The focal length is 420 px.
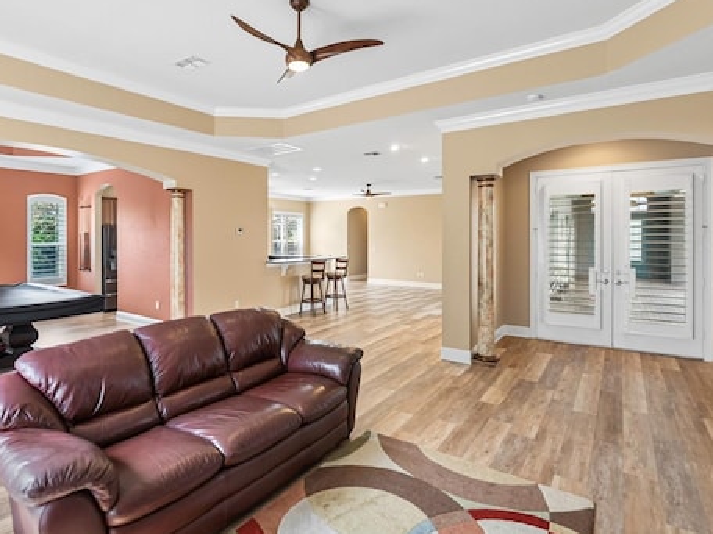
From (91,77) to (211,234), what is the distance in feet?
8.63

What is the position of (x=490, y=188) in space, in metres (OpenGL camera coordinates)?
(1.53, 0.94, -5.09)

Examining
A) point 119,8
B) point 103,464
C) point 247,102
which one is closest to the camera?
point 103,464

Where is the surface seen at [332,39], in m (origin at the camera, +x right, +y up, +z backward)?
(-0.23, 1.99, -3.55)

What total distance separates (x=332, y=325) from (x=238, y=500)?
4.89 meters

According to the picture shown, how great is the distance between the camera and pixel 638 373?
16.0 ft

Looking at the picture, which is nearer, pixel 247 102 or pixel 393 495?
pixel 393 495

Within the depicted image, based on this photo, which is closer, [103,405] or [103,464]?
[103,464]

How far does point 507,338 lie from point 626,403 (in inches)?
92.8

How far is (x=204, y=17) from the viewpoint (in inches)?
122

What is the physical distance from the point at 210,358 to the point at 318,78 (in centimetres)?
312

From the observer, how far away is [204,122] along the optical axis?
5.22m

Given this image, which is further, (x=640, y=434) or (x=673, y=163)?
(x=673, y=163)

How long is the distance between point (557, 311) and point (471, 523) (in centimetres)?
442

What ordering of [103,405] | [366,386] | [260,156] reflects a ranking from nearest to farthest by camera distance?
[103,405] → [366,386] → [260,156]

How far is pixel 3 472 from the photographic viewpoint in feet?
5.00

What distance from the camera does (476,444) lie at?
323 cm

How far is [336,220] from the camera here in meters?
13.6

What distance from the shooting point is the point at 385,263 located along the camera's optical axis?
505 inches

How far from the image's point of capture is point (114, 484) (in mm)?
1612

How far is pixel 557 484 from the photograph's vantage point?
2.78m

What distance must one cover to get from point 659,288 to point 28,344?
747 cm

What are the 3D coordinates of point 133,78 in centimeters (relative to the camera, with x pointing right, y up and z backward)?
(-242, 204, -421)
